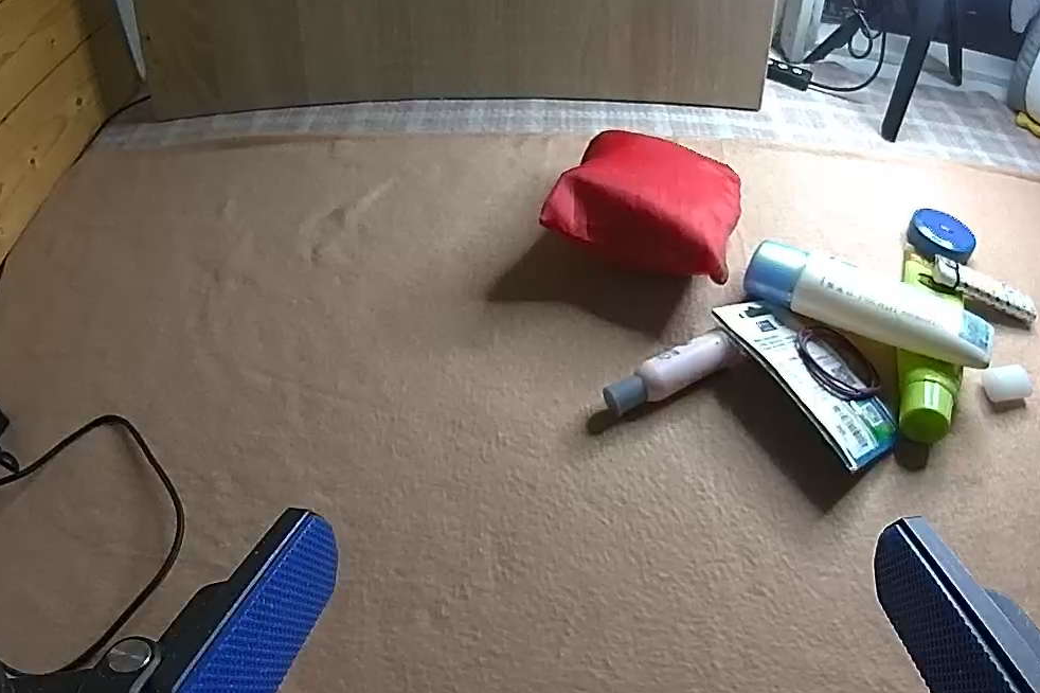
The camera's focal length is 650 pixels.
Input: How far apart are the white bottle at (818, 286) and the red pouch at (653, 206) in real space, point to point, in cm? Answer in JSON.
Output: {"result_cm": 9.9}
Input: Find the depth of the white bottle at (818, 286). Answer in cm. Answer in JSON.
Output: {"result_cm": 33.7}
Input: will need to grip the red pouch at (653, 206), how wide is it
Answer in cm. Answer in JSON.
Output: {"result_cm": 10.5}
